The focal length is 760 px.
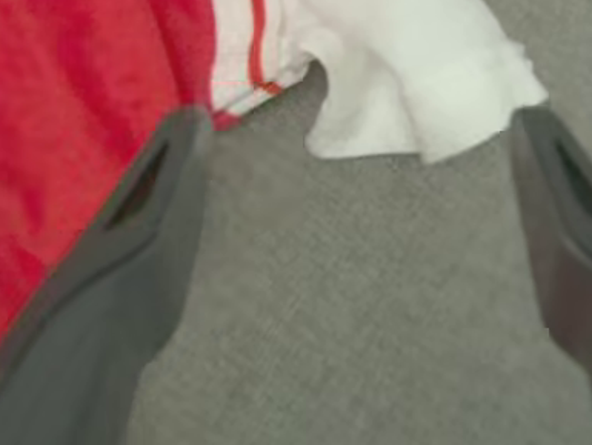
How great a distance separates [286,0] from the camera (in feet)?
0.615

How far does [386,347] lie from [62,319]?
14.2 cm

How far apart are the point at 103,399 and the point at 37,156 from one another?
4.49 inches

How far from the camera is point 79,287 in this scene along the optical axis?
82 mm

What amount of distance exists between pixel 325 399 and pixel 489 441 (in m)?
0.048

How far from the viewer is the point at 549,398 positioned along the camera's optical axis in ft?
0.717

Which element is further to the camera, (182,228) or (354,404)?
(354,404)

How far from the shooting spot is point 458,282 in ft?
0.703

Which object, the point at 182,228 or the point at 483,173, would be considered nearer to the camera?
the point at 182,228

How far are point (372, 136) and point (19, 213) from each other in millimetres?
89

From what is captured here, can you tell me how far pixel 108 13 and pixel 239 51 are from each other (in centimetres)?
3.3

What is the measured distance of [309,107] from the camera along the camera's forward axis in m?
0.208

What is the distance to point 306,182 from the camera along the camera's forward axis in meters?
0.207

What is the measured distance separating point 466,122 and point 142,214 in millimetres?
100

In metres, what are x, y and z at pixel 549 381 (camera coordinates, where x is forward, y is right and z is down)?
(0.218, 0.072, 0.044)

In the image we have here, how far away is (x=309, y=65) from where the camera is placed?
207mm

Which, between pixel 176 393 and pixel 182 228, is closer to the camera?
pixel 182 228

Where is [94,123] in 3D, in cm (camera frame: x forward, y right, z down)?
(17.9, -4.8, -2.3)

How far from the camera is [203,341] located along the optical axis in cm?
20.2

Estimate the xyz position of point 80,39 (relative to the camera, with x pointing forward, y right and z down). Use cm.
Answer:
(18.1, -5.2, -4.4)

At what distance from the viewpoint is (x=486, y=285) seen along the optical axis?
216mm
